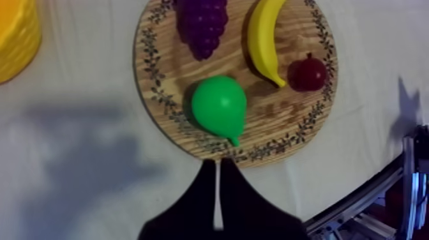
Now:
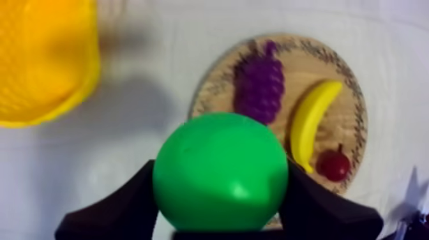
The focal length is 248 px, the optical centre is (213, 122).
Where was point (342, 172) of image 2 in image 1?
[319, 75]
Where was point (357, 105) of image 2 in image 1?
[313, 13]
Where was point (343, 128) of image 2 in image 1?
[306, 37]
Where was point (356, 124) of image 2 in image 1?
[319, 31]
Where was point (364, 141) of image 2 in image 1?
[333, 48]
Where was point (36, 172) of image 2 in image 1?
out of view
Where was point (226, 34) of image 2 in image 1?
out of view
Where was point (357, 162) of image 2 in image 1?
[334, 71]
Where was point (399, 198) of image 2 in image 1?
[394, 112]
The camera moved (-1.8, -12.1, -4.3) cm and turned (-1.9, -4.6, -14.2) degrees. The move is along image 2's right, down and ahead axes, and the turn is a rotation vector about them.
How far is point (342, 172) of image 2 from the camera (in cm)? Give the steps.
In image 1: (319, 75)
Lens distortion: too large to triangulate
Depth by eye ≈ 36.7 cm
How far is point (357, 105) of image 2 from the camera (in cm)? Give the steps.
In image 1: (313, 13)
Lens distortion: too large to triangulate
Depth by eye ≈ 40.2 cm
